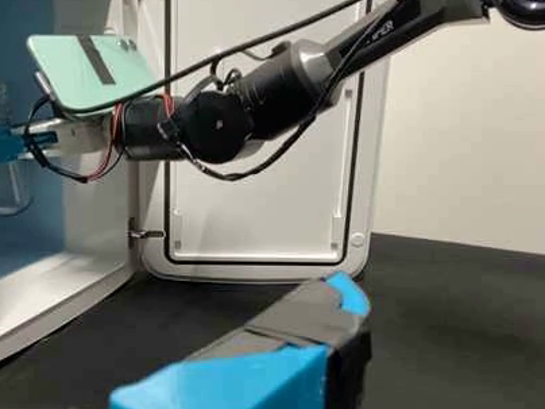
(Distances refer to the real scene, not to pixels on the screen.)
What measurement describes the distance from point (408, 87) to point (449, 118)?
6.7 cm

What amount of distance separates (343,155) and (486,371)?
0.265m

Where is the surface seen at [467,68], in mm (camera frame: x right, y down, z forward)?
(242, -169, 773)

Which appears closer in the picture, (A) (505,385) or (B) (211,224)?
(A) (505,385)

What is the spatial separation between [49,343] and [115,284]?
0.119 m

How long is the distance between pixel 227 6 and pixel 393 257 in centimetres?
37.5

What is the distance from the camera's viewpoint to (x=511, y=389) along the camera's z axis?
49.5 cm

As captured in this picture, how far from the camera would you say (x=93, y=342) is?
1.728 feet

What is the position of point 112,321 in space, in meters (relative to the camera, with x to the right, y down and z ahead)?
(-0.152, 0.112, 0.565)

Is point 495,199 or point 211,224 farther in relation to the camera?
point 495,199

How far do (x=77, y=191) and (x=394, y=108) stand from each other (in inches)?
16.42

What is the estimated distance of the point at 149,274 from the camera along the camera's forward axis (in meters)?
0.683

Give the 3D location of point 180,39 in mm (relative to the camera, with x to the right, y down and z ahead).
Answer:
(-93, -164, 610)

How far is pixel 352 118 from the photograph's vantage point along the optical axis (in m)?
0.649

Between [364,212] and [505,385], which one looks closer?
[505,385]

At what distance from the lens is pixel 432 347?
556 mm

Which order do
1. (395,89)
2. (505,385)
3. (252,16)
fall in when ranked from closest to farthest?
(505,385) < (252,16) < (395,89)

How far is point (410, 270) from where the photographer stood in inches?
29.07

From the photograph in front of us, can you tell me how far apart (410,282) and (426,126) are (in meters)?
0.221

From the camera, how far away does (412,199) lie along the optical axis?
82.9 centimetres

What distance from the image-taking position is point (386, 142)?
0.818 m

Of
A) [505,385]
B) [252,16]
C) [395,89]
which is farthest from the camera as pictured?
[395,89]

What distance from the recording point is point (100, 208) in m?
0.646
